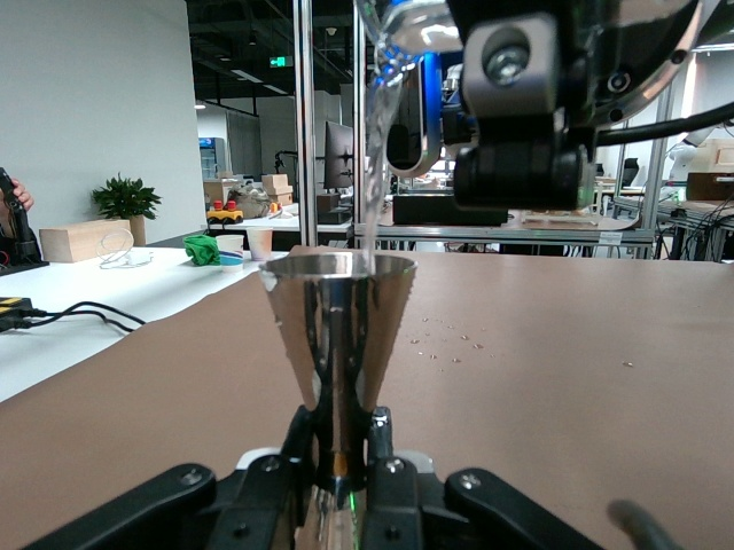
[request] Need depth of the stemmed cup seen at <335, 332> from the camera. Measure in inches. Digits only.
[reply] 4.5
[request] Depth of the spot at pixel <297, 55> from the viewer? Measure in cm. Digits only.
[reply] 118.5
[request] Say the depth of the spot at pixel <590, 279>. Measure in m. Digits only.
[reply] 0.963
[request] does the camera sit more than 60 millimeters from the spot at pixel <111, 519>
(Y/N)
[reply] Y
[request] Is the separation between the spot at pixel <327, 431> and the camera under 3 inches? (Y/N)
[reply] N
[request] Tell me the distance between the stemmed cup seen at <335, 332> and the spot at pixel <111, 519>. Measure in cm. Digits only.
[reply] 6.4
